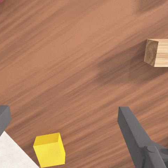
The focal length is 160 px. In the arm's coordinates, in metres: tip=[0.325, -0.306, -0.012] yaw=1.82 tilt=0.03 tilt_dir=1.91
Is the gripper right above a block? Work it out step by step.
Block: at (49, 150)
Where the gripper would land: (67, 81)
Gap right in the image ~ -0.025 m
Gap up in the image ~ -0.098 m
Image right, in the arm's axes = (cos(yaw), sin(yaw)) = (cos(1.82), sin(1.82)) = (-0.247, 0.969)
Image up, in the arm's axes = (-sin(yaw), cos(yaw)) = (-0.969, -0.247)
Move = gap right * image right + gap up * image up = -0.025 * (-0.247, 0.969) + (-0.098) * (-0.969, -0.247) = (0.101, 0.000) m
Target = tip + move = (0.325, -0.306) + (0.101, 0.000) = (0.426, -0.306) m
Length of the move = sqrt(0.101**2 + 0.000**2) = 0.101 m
Lined up (within 0.02 m)? 0.101 >= 0.02, so no
